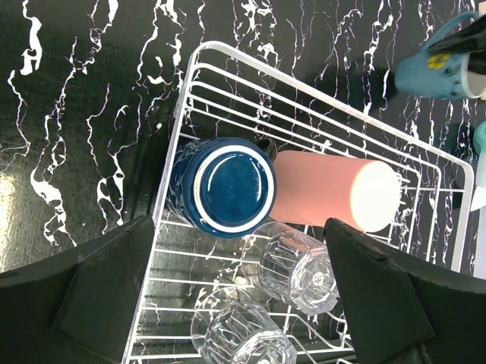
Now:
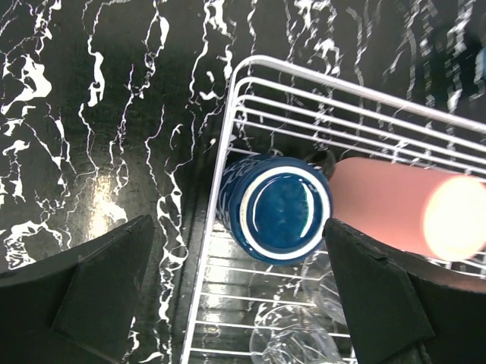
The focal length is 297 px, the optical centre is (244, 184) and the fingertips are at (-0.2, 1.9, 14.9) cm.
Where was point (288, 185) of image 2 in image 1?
[238, 163]
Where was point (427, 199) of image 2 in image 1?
[354, 180]
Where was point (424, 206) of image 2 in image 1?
[351, 186]
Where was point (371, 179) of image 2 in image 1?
[307, 164]
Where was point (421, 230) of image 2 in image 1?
[349, 207]
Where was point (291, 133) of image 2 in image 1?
[235, 123]
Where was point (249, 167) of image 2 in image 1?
[200, 146]
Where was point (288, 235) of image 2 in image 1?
[237, 210]
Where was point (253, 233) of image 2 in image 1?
[205, 207]
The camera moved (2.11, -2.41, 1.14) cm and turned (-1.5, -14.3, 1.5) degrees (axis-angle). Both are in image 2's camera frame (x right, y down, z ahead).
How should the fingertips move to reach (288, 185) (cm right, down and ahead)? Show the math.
Match in image 1: (238, 163)
Lens distortion: small
With the camera's turn undone = (238, 163) rotated by (1.5, 14.3, -1.5) degrees = (313, 154)
Shift in y = 154 - 185 = -31 px
Pixels from centre = 154 - 184 = -30 px
Depth = (focal length · move down - pixels from centre · move ahead) / shift = (297 · (-2.41) - (-30) · 1.14) / (-31) = (-715.77 - (-34.2)) / (-31) = -681.57 / (-31) = 22.0 cm
Right of the camera = (x - centre x) · depth / focal length = (288 - 244) · 22.0 / 297 = 3.3 cm
Down from the camera = (y - centre y) · depth / focal length = (185 - 184) · 22.0 / 297 = 0.1 cm
From the fingertips = (right, down, depth) - fingertips = (3.3, 0.1, 22.0) - (-0.2, 1.9, 14.9) = (3.5, -1.8, 7.1) cm
Between the fingers? no
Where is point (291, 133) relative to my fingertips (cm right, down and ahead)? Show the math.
Match in image 1: (235, 123)
Lens distortion: small
With the camera's turn undone = (235, 123) rotated by (1.5, 14.3, -1.5) degrees = (309, 113)
Shift in y = 113 - 133 = -20 px
Pixels from centre = 113 - 184 = -71 px
Depth = (focal length · move down - pixels from centre · move ahead) / shift = (297 · (-2.41) - (-71) · 1.14) / (-20) = (-715.77 - (-80.94)) / (-20) = -634.83 / (-20) = 31.7 cm
Right of the camera = (x - centre x) · depth / focal length = (291 - 244) · 31.7 / 297 = 5.0 cm
Down from the camera = (y - centre y) · depth / focal length = (133 - 184) · 31.7 / 297 = -5.4 cm
From the fingertips = (right, down, depth) - fingertips = (5.0, -5.4, 31.7) - (-0.2, 1.9, 14.9) = (5.2, -7.3, 16.8) cm
Between the fingers? no
